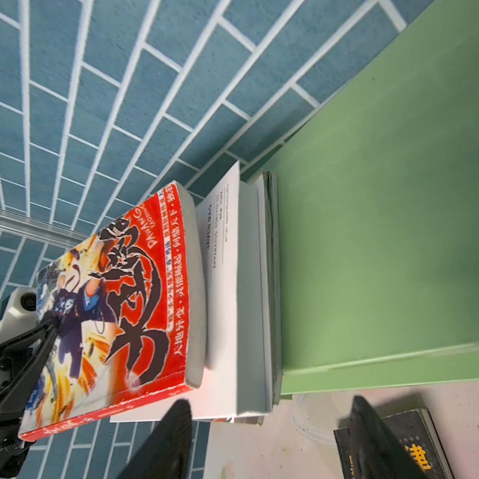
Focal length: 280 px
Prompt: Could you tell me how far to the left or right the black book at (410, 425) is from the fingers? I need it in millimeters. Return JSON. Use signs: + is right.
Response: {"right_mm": 183}

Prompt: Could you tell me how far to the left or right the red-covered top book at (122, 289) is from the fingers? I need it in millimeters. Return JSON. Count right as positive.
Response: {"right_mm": -114}

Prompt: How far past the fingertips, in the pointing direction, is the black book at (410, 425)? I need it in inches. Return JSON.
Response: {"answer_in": 6.2}

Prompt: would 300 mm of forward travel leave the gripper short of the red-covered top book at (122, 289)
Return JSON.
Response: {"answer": false}

